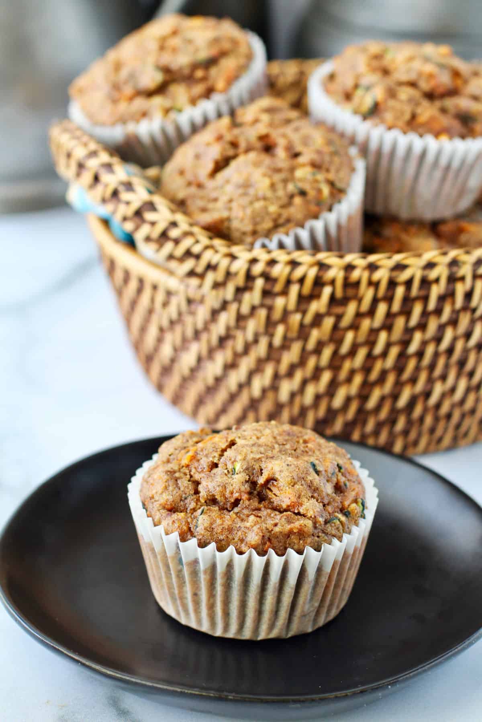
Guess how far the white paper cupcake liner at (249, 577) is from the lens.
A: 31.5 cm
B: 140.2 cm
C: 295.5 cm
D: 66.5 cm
A
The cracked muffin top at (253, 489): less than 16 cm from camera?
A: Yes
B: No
B
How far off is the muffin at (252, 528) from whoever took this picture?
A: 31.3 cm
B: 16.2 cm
A
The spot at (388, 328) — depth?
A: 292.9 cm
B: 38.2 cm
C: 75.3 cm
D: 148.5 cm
B
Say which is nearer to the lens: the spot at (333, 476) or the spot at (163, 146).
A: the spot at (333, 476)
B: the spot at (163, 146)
A
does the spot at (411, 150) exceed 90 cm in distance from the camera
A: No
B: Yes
A
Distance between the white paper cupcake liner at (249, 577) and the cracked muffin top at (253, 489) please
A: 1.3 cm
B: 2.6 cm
B
